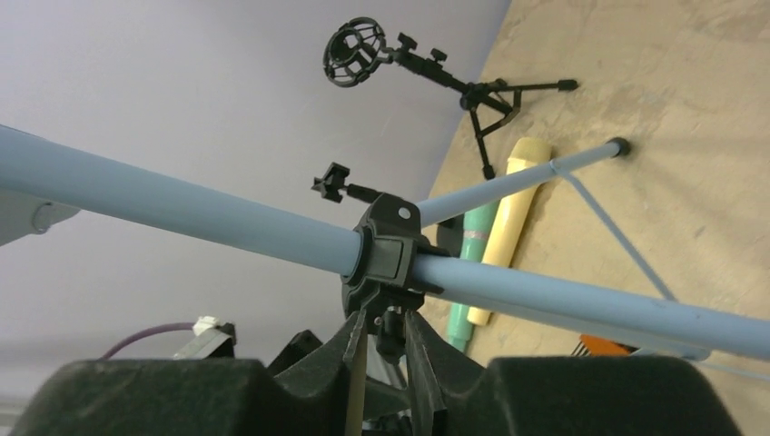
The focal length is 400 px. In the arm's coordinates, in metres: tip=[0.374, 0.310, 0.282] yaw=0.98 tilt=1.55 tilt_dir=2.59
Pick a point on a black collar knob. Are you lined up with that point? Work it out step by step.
Black collar knob: at (391, 322)
Going straight down, the gripper lands: right of the image
Gap right in the image ≈ -0.004 m
Gap up in the image ≈ 0.002 m
Image right, in the arm's axes = (cos(yaw), sin(yaw)) = (cos(0.98), sin(0.98)) = (0.557, 0.830)
Image up, in the arm's axes = (-sin(yaw), cos(yaw)) = (-0.830, 0.557)
Move = gap right × image right + gap up × image up = -0.004 × (0.557, 0.830) + 0.002 × (-0.830, 0.557) = (-0.004, -0.002) m
New position = tip + move = (0.374, 0.310) + (-0.004, -0.002) = (0.370, 0.308) m
Distance to move = √((-0.004)² + (-0.002)²) = 0.004 m
Lined up (within 0.02 m)? 0.004 < 0.02, so yes
